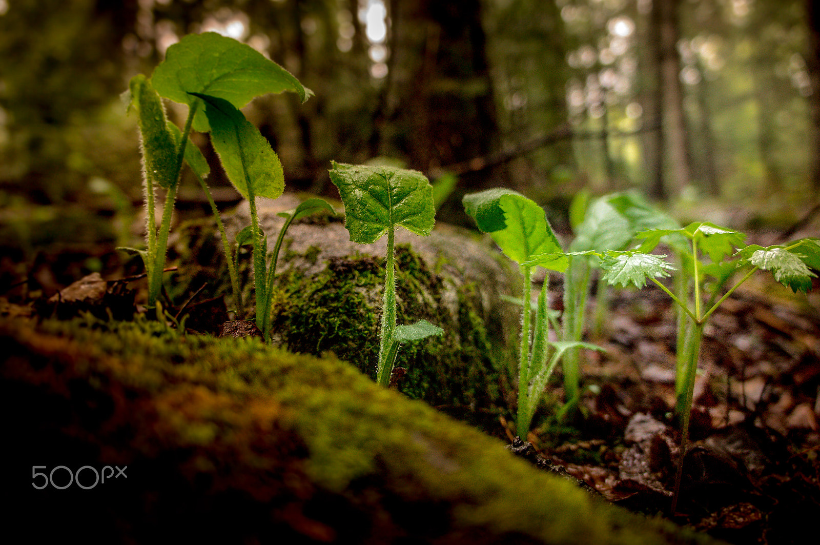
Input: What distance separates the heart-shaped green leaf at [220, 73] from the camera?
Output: Around 19.6 centimeters.
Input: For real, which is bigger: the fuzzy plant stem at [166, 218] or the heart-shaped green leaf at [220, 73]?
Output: The fuzzy plant stem.
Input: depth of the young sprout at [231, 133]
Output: Around 20.3 centimeters.
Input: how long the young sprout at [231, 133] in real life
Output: Around 13.2 centimeters.
